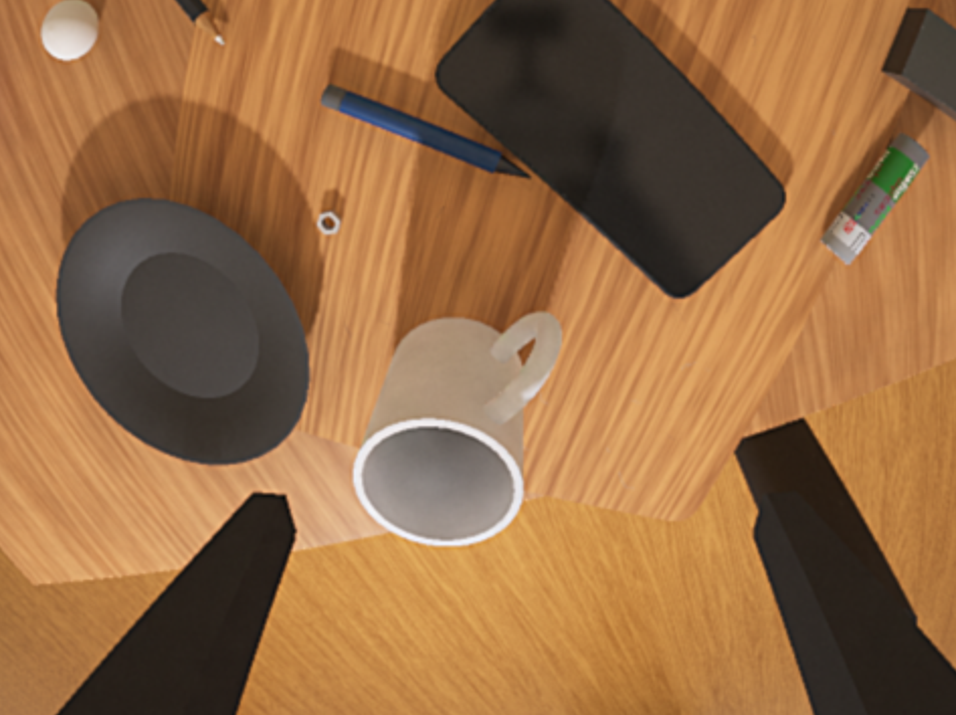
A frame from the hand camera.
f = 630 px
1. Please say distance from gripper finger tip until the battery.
0.217 m
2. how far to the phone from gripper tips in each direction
right: 0.035 m, up: 0.060 m, forward: 0.155 m
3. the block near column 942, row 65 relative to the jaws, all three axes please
right: 0.182 m, up: 0.101 m, forward: 0.144 m
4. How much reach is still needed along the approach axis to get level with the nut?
0.161 m
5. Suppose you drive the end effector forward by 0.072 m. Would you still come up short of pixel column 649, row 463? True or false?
true
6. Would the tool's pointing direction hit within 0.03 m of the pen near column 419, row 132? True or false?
false
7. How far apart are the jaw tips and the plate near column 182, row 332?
0.242 m
